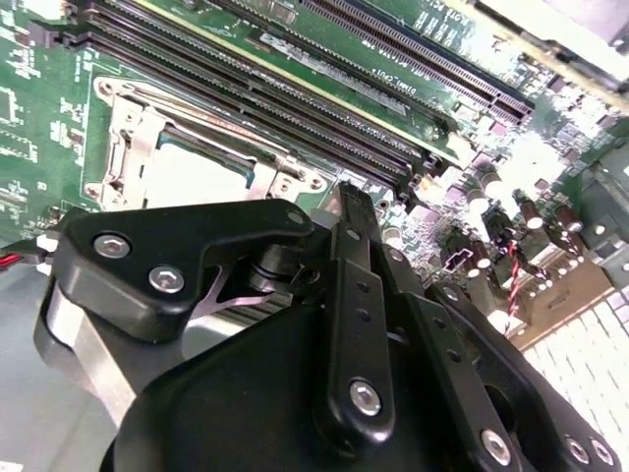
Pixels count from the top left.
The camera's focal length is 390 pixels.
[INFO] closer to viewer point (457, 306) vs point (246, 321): point (457, 306)
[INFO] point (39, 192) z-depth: 19 centimeters
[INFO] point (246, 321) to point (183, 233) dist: 16 centimeters
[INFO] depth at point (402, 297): 10 centimeters
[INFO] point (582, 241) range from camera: 17 centimeters
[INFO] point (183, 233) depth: 9 centimeters
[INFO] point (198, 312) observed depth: 10 centimeters
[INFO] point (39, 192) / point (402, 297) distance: 19 centimeters
